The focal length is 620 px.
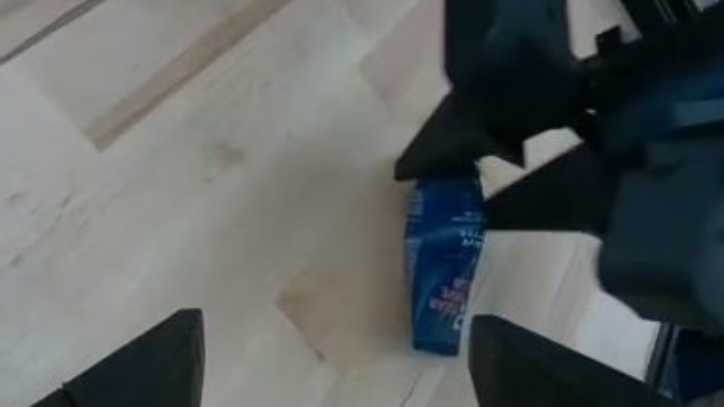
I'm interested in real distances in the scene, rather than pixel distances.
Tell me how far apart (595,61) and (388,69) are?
10.9cm

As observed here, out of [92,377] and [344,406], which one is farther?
[344,406]

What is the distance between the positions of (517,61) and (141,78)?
136mm

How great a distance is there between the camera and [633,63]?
0.770ft

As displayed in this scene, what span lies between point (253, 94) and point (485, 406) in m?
0.19

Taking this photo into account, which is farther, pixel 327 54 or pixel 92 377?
pixel 327 54

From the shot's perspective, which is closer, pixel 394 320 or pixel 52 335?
pixel 52 335

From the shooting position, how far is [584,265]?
0.40 metres

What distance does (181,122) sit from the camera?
0.24 meters

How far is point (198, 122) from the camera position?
0.24 meters

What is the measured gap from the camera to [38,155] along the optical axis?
19.8cm

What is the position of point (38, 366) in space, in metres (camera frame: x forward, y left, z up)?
(0.181, 0.102, -0.051)

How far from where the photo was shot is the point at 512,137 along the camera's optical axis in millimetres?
243

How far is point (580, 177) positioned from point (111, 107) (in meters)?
0.20

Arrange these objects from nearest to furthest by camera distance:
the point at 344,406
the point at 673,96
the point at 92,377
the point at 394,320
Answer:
the point at 92,377, the point at 673,96, the point at 344,406, the point at 394,320

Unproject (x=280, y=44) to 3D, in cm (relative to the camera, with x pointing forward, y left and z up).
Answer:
(28.2, 3.8, 7.2)

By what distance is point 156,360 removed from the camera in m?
0.08

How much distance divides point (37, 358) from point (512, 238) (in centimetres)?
26.0

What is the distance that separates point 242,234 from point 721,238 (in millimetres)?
164

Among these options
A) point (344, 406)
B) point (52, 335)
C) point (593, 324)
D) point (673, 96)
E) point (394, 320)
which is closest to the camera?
point (52, 335)

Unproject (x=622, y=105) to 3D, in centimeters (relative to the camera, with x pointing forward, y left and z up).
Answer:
(23.4, -9.1, 3.5)

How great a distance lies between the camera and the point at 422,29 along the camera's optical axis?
13.95 inches

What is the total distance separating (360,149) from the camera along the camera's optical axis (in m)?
0.30
